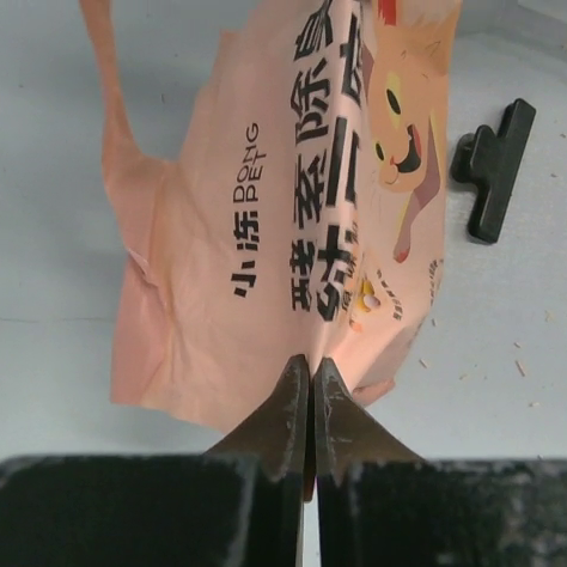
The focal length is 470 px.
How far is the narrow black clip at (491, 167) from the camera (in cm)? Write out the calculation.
Physical span ~ 4.3 cm
Edge pixels: (455, 156), (515, 174)
Apparent span = sqrt((515 - 455)**2 + (174 - 156)**2) = 63 px
Depth = focal length * physical span / apparent span = 470 * 4.3 / 63 = 32.1 cm
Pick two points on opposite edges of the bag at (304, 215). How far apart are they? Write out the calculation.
Physical span ~ 16.2 cm
Edge pixels: (116, 215), (444, 215)
Apparent span = 444 - 116 = 328 px
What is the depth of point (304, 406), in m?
0.095
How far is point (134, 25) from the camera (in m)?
0.322
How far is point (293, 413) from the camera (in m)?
0.090
